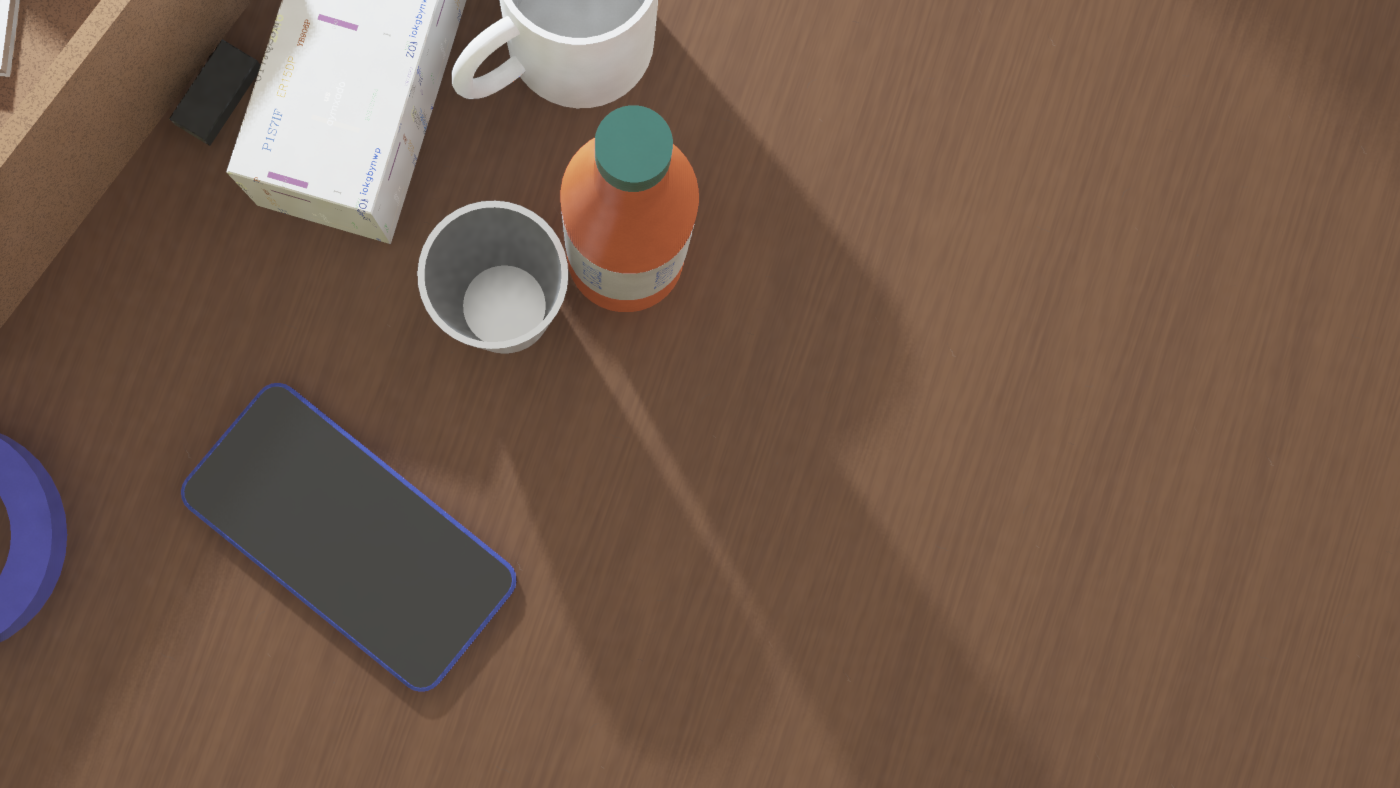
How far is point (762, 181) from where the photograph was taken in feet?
2.96

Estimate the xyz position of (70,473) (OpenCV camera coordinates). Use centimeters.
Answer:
(-31.2, 3.9, 86.9)

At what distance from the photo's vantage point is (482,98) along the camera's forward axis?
0.90 meters

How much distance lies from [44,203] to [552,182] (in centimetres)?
24.5

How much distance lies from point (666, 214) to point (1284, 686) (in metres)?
0.42

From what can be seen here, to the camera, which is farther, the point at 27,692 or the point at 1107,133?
the point at 1107,133

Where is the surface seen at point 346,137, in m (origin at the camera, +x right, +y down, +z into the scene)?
(-0.165, -0.120, 0.818)

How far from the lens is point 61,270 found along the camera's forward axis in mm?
879

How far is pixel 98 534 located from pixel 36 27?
0.26 metres

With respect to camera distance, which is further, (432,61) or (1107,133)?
(1107,133)

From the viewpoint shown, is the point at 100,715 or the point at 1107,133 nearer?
the point at 100,715

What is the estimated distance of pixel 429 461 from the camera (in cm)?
88.0

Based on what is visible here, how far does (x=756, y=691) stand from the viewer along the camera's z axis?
877mm

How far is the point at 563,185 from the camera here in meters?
0.76

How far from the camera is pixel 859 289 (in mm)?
901

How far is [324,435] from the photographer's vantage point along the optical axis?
2.853 feet

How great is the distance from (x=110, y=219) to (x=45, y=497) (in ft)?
0.47
